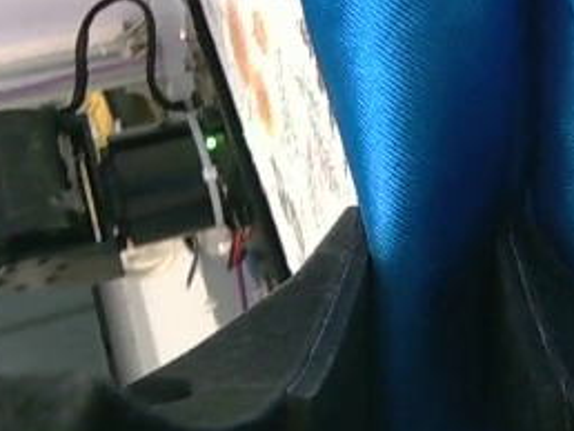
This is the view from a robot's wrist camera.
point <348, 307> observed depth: 103 millimetres
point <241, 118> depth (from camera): 442 millimetres
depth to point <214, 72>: 477 millimetres
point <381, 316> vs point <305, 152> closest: point <381, 316>
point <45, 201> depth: 433 millimetres
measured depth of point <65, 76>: 805 millimetres
